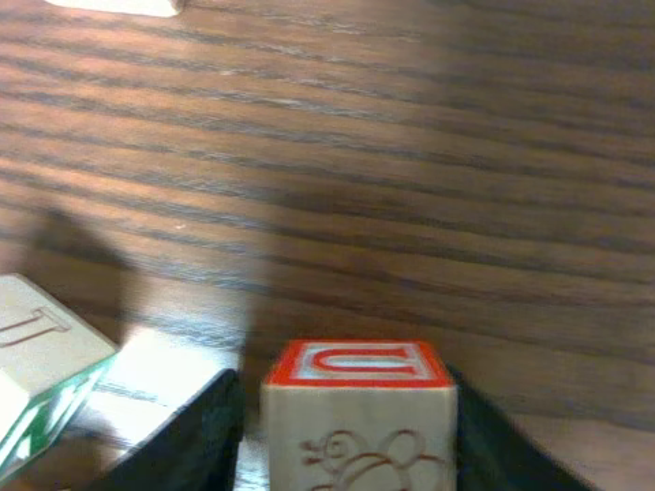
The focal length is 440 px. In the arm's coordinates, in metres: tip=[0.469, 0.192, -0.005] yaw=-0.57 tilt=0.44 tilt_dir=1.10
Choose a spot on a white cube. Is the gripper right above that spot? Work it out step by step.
White cube: at (358, 394)
Where the gripper would land: (327, 406)
Error right in the image ≈ 0.006 m
Error up in the image ≈ 0.011 m
Image right, in the arm's axes = (cos(yaw), sin(yaw)) = (cos(-0.57), sin(-0.57)) = (0.842, -0.540)
Image up, in the arm's axes = (-sin(yaw), cos(yaw)) = (0.540, 0.842)
Move = error right × image right + error up × image up = 0.006 × (0.842, -0.540) + 0.011 × (0.540, 0.842) = (0.011, 0.006) m
Target = tip + move = (0.469, 0.192) + (0.011, 0.006) = (0.480, 0.198) m
Distance to move = √(0.011² + 0.006²) = 0.013 m
Lined up (within 0.02 m)? 0.013 < 0.02, so yes
